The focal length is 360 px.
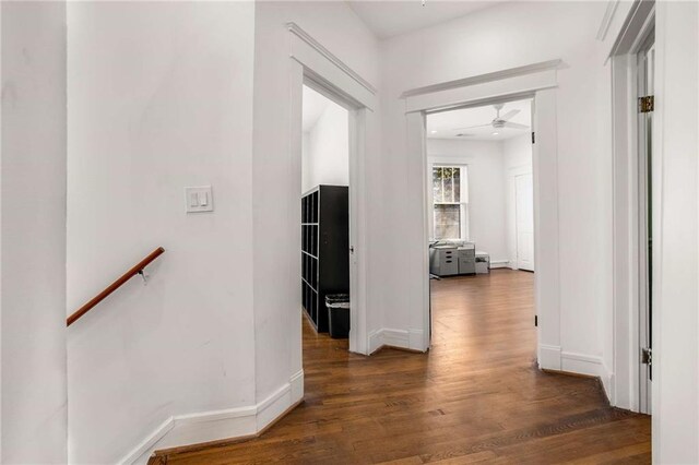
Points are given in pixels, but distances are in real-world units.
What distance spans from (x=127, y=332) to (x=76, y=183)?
0.70 metres

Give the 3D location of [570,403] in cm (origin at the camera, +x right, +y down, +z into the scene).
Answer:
(134, 104, 217)

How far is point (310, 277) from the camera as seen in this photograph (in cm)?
418

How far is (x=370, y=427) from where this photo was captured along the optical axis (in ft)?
6.38

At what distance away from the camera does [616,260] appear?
212 centimetres

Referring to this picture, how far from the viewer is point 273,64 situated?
203 centimetres

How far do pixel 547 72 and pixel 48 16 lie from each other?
9.87 ft

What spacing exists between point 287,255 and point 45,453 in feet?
5.72

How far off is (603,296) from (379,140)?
208 cm

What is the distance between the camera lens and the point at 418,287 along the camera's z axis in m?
3.12

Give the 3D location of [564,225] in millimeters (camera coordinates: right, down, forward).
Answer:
(1559, -52, 2604)

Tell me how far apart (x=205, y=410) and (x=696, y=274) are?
2072 mm

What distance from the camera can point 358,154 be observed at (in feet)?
10.0

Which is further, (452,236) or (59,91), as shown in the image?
(452,236)

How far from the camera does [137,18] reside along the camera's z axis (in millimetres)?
1673

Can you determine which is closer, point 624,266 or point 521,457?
point 521,457

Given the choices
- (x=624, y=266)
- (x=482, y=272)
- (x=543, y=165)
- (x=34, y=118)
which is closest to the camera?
(x=34, y=118)

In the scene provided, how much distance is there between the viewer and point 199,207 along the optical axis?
179 centimetres

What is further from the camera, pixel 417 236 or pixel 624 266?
pixel 417 236

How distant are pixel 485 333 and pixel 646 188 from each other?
1975 millimetres

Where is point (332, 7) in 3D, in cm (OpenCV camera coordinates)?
(-12, -163, 259)

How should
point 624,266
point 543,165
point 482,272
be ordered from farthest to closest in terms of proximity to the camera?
point 482,272 → point 543,165 → point 624,266

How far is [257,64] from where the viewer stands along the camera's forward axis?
6.24 feet
